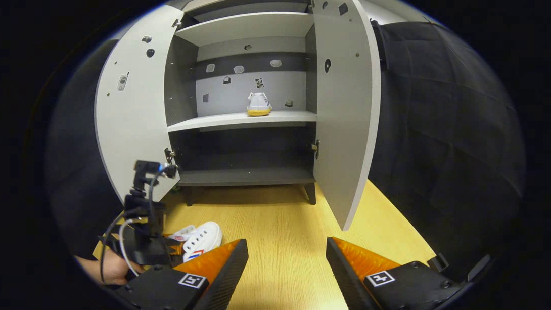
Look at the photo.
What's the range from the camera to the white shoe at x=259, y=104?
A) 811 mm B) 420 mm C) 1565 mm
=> B)
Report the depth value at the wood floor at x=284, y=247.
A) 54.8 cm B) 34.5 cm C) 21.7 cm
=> B)
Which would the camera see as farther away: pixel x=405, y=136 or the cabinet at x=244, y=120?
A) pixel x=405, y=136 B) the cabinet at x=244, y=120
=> A)
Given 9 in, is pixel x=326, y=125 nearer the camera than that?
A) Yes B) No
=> B)
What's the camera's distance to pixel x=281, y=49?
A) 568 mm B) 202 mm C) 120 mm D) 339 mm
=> A)
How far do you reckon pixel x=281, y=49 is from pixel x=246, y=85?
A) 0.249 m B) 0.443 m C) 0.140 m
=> A)
